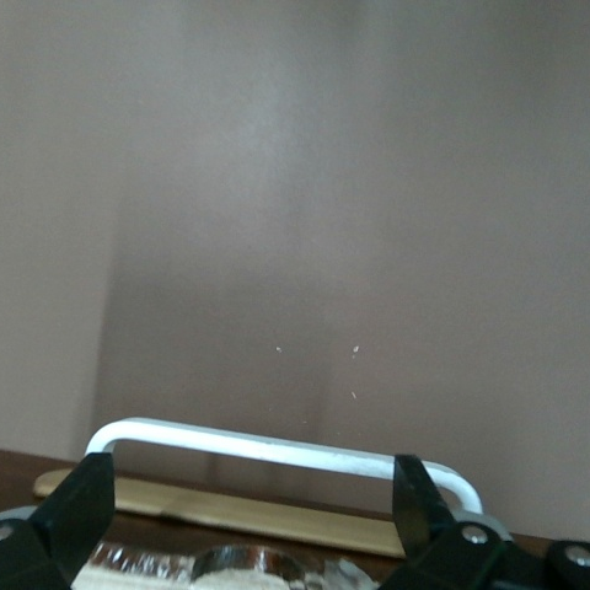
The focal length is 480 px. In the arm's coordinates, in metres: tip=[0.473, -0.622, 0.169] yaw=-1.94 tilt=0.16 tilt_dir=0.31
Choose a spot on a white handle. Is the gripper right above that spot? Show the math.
White handle: pixel (269, 449)
Going straight down, the gripper lands at: (293, 394)
Gap right in the picture: about -0.003 m
Gap up in the picture: about -0.009 m
Picture right, in the arm's axes = (cos(yaw), sin(yaw)) = (cos(-1.94), sin(-1.94)) = (-0.361, -0.933)
Picture up, in the arm's axes = (-sin(yaw), cos(yaw)) = (0.933, -0.361)
Move = gap right * picture right + gap up * picture up = -0.003 * (-0.361, -0.933) + (-0.009) * (0.933, -0.361) = (-0.007, 0.006) m
New position = tip + move = (0.473, -0.622) + (-0.007, 0.006) = (0.466, -0.616) m
Distance to move = sqrt((-0.007)^2 + 0.006^2) = 0.009 m
Lined up (within 0.02 m)? 0.009 < 0.02, so yes
